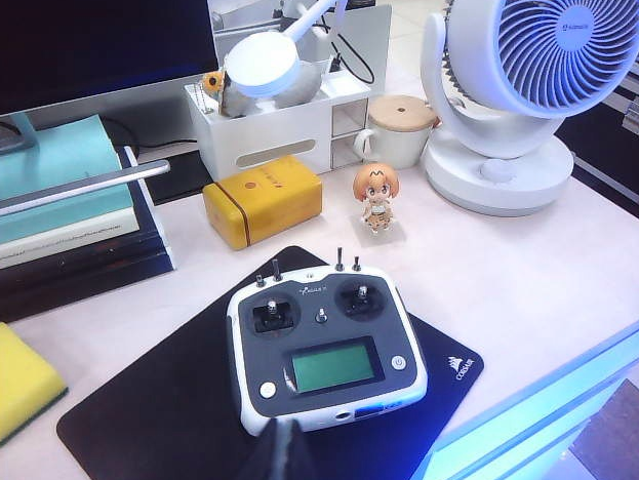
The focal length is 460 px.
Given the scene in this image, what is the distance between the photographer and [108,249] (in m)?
0.53

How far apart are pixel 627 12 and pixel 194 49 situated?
483 mm

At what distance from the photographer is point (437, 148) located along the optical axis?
2.218ft

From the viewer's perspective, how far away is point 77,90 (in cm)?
50.4

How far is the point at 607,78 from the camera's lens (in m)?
0.53

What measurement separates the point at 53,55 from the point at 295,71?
0.847ft

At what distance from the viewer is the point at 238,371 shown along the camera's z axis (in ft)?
1.36

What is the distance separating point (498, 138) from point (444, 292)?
0.25m

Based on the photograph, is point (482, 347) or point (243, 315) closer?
point (243, 315)

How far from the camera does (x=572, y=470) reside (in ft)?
3.65

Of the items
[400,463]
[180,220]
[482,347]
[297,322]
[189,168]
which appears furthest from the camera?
[189,168]

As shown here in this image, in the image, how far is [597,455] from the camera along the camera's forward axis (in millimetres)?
1134

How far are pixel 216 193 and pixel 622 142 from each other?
173.7cm

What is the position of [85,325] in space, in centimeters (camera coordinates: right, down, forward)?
(-25.2, 9.3, 51.0)

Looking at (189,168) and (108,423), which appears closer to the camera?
(108,423)

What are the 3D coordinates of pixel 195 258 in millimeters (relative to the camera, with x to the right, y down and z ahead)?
(-155, 24, 584)

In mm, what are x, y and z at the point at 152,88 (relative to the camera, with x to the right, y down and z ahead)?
(-244, -221, 689)

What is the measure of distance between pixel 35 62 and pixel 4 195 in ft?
0.49

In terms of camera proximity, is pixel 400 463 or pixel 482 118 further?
pixel 482 118

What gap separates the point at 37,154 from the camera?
0.57 meters

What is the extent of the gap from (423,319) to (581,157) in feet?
5.79

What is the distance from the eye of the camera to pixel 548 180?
623 mm

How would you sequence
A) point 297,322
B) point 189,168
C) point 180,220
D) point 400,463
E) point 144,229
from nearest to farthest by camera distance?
point 400,463, point 297,322, point 144,229, point 180,220, point 189,168
